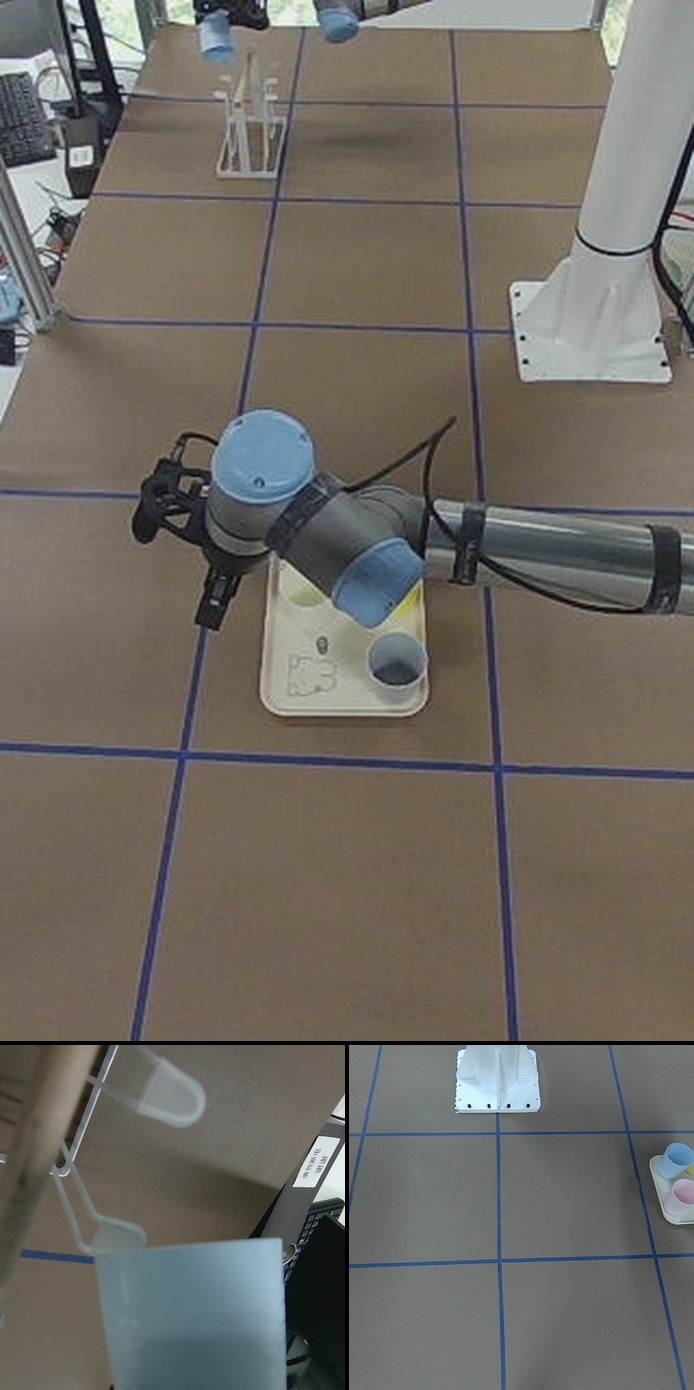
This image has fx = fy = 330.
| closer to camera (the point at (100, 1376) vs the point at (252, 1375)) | the point at (252, 1375) |
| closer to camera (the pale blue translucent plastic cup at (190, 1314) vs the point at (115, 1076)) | the pale blue translucent plastic cup at (190, 1314) |
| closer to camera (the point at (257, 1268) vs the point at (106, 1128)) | the point at (257, 1268) |
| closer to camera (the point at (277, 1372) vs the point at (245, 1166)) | the point at (277, 1372) |
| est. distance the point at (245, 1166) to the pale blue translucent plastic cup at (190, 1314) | 11.9 inches |
